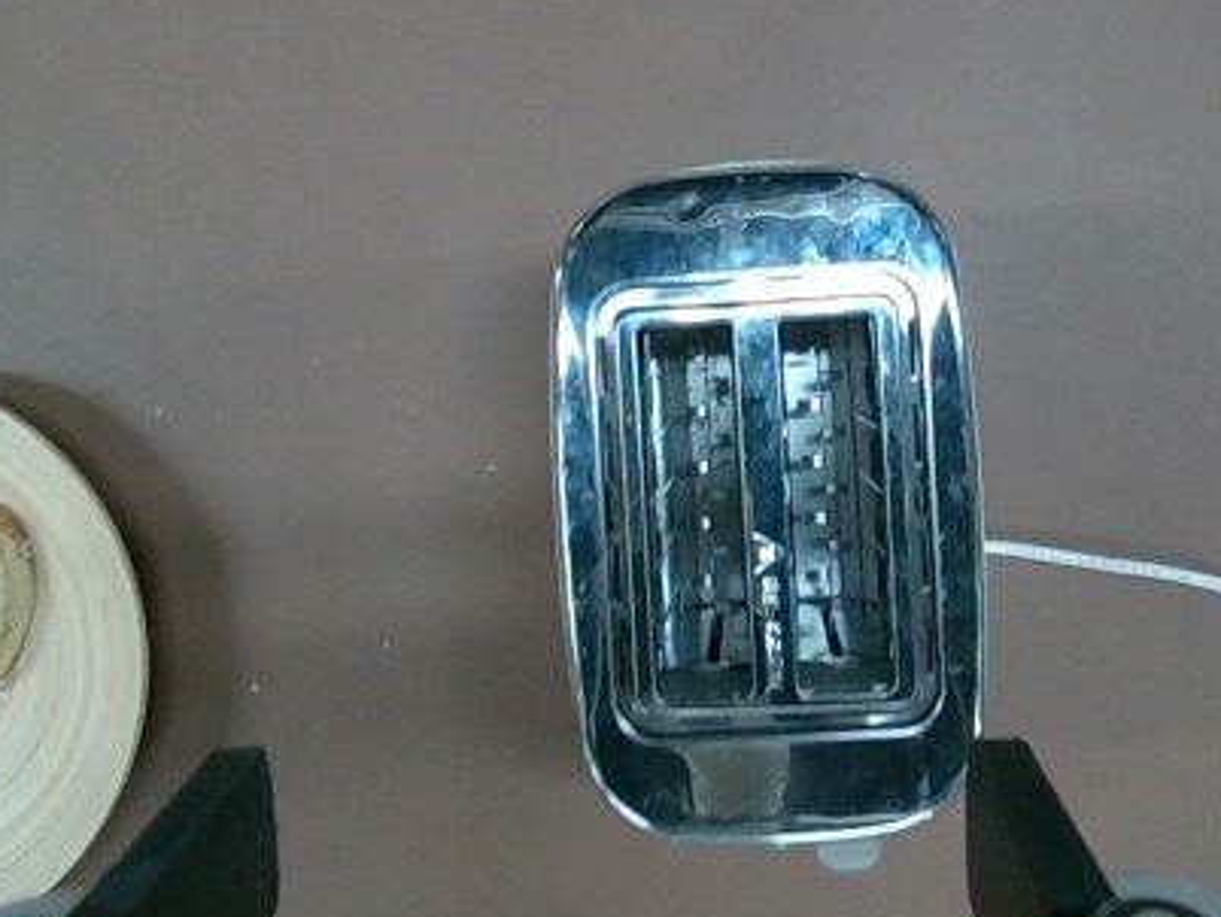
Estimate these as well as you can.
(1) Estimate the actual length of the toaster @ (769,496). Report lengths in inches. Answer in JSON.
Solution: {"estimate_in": 9.7}
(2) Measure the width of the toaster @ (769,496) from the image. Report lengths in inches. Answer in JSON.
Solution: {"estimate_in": 6.1}
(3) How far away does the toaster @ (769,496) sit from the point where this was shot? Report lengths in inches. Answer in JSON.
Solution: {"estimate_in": 16.8}
